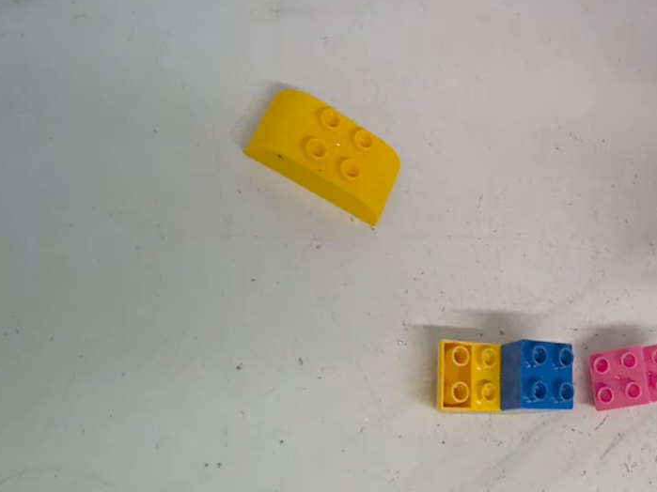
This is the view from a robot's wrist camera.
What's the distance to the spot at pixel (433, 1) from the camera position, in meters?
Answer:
0.375
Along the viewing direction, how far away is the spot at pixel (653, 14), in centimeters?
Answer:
44.7
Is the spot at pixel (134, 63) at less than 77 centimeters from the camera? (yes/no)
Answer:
Yes
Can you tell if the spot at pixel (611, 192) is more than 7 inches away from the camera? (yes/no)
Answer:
Yes
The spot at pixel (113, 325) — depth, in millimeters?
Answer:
284
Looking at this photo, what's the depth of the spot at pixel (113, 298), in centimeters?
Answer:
28.7
